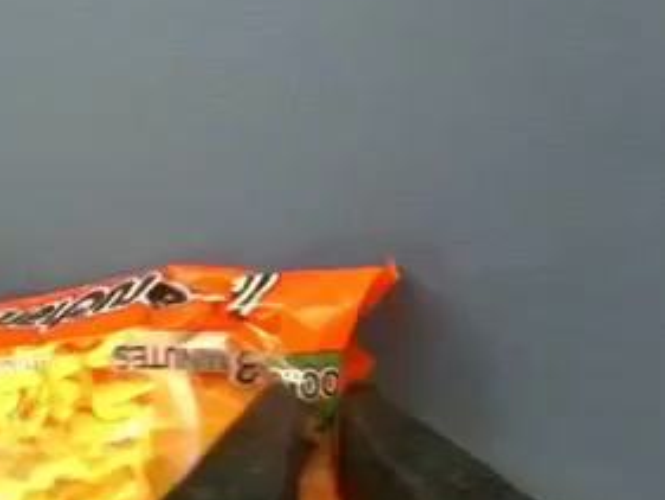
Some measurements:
<question>please estimate depth for the crinkly orange plastic noodle packet at pixel x=57, y=430
I need it in cm. A rough figure will do. Just the number.</question>
<answer>12</answer>
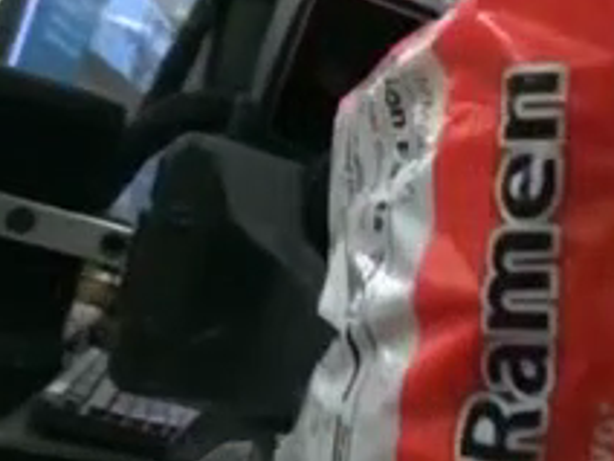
<question>please estimate depth for the red-orange ramen packet at pixel x=502, y=372
I need it in cm. A rough figure will do. Just the number.</question>
<answer>9</answer>
